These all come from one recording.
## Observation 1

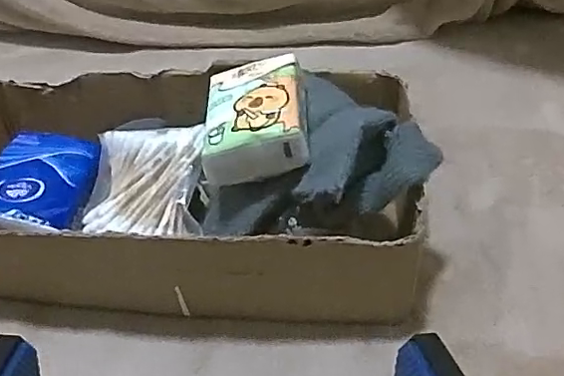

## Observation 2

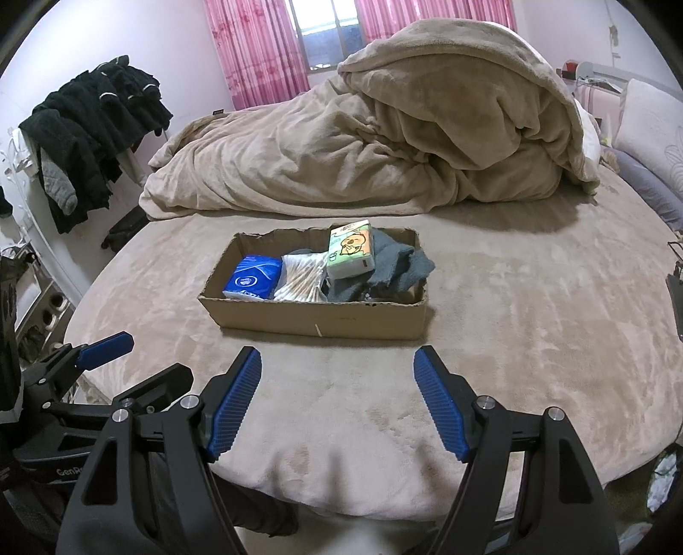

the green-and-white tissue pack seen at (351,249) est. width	4.5 cm
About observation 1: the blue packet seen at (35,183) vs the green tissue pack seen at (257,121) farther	the blue packet
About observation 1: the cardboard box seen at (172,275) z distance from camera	28.1 cm
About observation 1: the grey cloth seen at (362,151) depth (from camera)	25.8 cm
